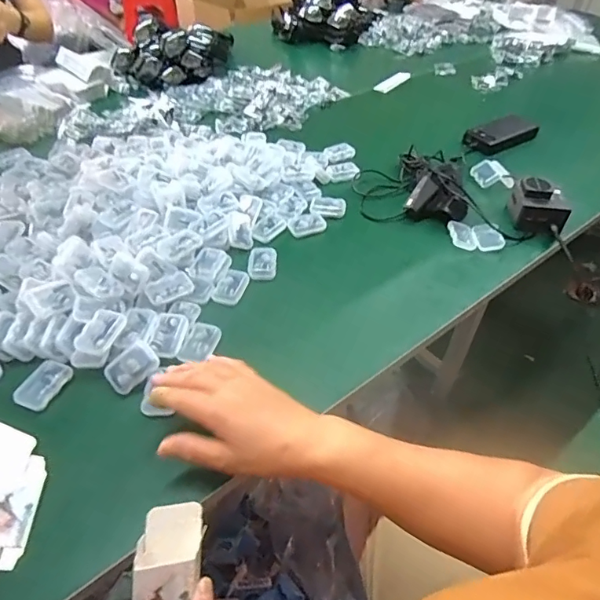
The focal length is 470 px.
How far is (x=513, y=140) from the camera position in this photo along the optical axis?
902 mm

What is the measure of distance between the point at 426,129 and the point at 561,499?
980 millimetres

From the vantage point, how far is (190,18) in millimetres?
2095

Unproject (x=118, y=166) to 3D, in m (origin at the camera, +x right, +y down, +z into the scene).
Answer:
(-0.278, -0.205, 0.711)

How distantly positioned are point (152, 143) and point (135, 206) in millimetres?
198

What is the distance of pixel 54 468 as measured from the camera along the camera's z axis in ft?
1.519

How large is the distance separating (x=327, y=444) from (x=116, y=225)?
425mm

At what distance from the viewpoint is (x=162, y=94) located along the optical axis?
972 mm

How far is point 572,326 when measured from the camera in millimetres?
1501

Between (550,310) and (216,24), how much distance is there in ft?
5.969

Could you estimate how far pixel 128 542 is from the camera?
46.2cm

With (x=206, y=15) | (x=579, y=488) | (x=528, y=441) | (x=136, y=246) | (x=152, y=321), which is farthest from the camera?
(x=206, y=15)

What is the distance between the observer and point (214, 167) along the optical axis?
71.6cm

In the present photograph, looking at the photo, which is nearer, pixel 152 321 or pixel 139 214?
pixel 152 321

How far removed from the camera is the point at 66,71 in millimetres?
1022

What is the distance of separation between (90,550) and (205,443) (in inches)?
6.45

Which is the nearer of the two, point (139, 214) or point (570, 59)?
point (139, 214)

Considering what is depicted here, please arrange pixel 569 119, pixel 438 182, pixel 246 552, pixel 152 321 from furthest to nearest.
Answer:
pixel 569 119 > pixel 246 552 > pixel 438 182 > pixel 152 321

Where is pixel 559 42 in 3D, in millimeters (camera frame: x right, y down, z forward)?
(696, -692, 1249)

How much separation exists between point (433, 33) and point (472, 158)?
656mm

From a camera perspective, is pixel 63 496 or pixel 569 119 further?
pixel 569 119

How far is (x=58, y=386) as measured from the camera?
1.615 ft

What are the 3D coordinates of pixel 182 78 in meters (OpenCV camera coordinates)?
(-0.271, -0.512, 1.076)
